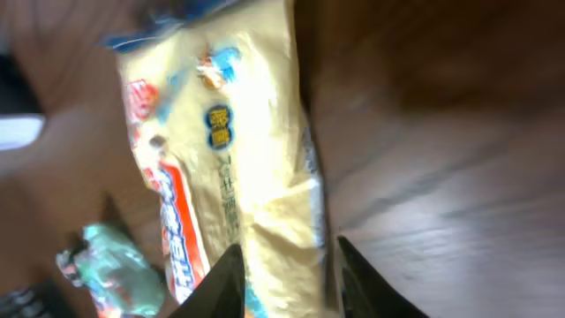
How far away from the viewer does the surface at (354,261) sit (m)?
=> 0.07 m
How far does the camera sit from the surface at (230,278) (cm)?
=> 7 cm
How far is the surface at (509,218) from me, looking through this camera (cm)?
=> 11 cm
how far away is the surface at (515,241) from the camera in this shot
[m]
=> 0.12 m
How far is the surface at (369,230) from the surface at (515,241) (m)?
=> 0.06 m
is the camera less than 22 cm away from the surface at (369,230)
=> yep
